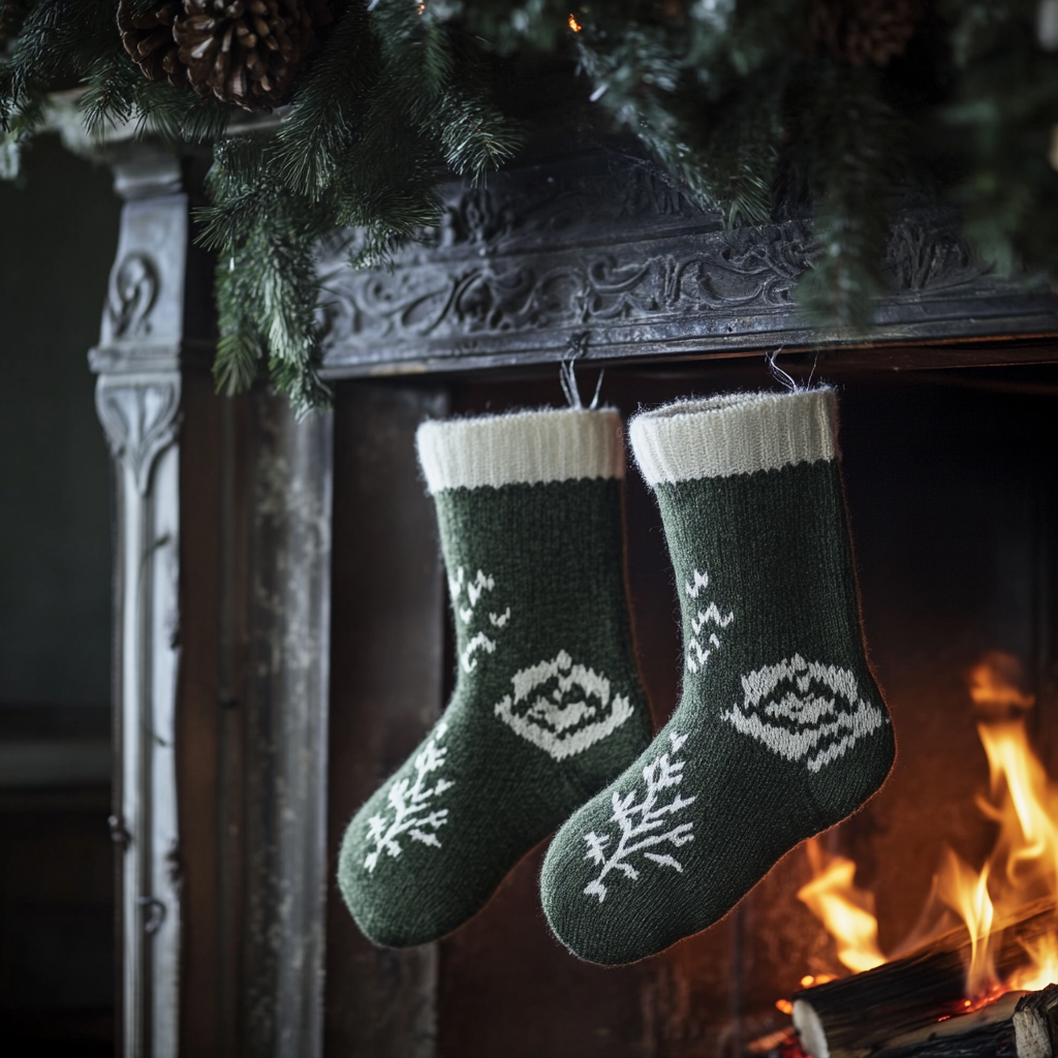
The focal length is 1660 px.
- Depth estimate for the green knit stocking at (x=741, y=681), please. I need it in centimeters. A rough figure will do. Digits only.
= 105
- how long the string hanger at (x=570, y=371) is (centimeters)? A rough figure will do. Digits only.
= 5
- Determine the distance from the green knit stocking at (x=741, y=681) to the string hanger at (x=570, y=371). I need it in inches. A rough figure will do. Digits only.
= 10
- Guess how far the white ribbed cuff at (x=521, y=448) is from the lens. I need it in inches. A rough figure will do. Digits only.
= 43
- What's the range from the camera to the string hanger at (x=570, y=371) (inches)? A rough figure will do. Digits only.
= 45
